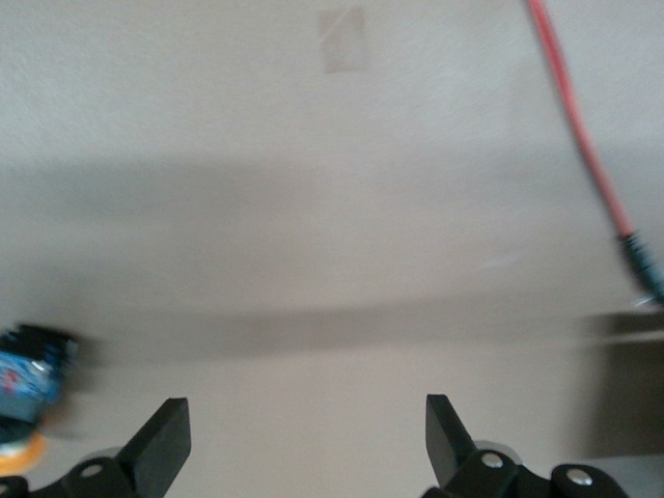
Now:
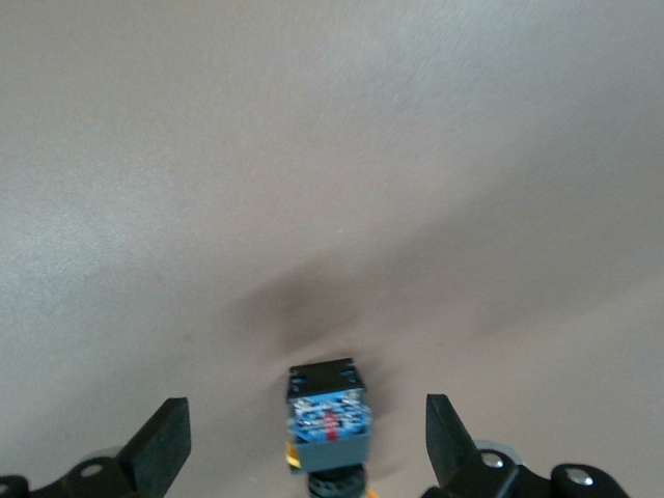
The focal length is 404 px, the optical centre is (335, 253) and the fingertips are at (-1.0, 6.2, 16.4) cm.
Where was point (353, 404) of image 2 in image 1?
[34, 373]
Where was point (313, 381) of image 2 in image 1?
[18, 343]
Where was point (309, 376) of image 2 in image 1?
[21, 337]
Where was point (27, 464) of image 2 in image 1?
out of view
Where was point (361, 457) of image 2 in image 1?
[27, 415]
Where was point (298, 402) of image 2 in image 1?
out of view
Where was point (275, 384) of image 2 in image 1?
out of view
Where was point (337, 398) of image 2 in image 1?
[22, 364]
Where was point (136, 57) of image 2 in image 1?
out of view
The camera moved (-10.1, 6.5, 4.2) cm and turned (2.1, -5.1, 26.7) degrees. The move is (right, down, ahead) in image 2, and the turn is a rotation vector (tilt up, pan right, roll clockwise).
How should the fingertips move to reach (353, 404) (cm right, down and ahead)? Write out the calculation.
In image 1: (34, 373)
Lens distortion: small
Corrected for the turn = (34, 373) rotated by (-2.1, 5.1, -26.7) degrees = (165, 493)
Parallax in x = 165 - 353 = -188 px
Pixels from centre = 165 - 335 = -170 px
Depth = (focal length * move right - pixels from centre * move ahead) / parallax = (404 * (-10.1) - (-170) * 4.2) / (-188) = (-4080.4 - (-714)) / (-188) = -3366.4 / (-188) = 17.9 cm
Right of the camera = (x - centre x) * depth / focal length = (353 - 335) * 17.9 / 404 = 0.8 cm
Down from the camera = (y - centre y) * depth / focal length = (404 - 253) * 17.9 / 404 = 6.7 cm
From the fingertips = (right, down, depth) - fingertips = (0.8, 6.7, 17.9) - (-1.0, 6.2, 16.4) = (1.8, 0.5, 1.5) cm
Between the fingers? maybe
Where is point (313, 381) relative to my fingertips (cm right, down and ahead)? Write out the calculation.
In image 1: (18, 343)
Lens distortion: small
Corrected for the turn = (18, 343) rotated by (-2.1, 5.1, -26.7) degrees = (140, 473)
Parallax in x = 140 - 313 = -173 px
Pixels from centre = 140 - 335 = -195 px
Depth = (focal length * move right - pixels from centre * move ahead) / parallax = (404 * (-10.1) - (-195) * 4.2) / (-173) = (-4080.4 - (-819)) / (-173) = -3261.4 / (-173) = 18.9 cm
Right of the camera = (x - centre x) * depth / focal length = (313 - 335) * 18.9 / 404 = -1.0 cm
Down from the camera = (y - centre y) * depth / focal length = (381 - 253) * 18.9 / 404 = 6.0 cm
From the fingertips = (right, down, depth) - fingertips = (-1.0, 6.0, 18.9) - (-1.0, 6.2, 16.4) = (0.0, -0.2, 2.5) cm
Between the fingers? no
